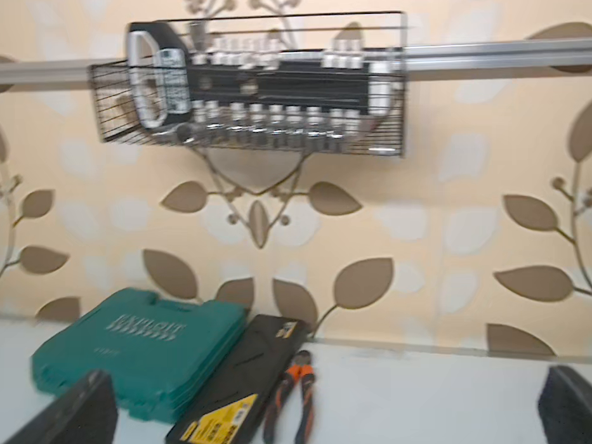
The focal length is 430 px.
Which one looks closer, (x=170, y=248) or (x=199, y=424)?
(x=199, y=424)

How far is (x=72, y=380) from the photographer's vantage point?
2.062 ft

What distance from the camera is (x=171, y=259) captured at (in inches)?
30.17

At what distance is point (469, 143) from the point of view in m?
0.58

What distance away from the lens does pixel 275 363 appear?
0.64 meters

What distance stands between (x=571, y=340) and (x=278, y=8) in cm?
62.1

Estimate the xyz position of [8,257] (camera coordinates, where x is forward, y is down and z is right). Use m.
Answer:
(0.855, 0.054, -0.541)

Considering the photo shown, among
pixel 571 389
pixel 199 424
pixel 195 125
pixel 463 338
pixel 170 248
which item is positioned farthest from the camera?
pixel 170 248

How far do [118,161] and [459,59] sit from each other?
0.56 metres

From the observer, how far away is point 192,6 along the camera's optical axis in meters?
0.61

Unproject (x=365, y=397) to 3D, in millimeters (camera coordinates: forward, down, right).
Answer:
(608, 213, 95)

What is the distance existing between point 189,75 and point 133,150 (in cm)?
27.0

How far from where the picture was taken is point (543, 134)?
55.3 centimetres

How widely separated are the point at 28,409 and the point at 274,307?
1.182ft

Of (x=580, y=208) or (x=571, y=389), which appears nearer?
(x=571, y=389)

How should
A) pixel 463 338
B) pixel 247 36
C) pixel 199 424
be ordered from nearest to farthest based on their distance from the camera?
1. pixel 199 424
2. pixel 247 36
3. pixel 463 338

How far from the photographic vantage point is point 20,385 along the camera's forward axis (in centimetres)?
69.3

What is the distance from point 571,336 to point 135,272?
27.83 inches

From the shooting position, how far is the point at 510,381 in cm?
61.0

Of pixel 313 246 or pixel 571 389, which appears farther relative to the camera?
pixel 313 246

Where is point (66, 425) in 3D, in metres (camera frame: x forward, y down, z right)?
(0.088, 0.034, -0.042)

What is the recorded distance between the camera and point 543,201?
582mm

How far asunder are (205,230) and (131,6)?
353mm
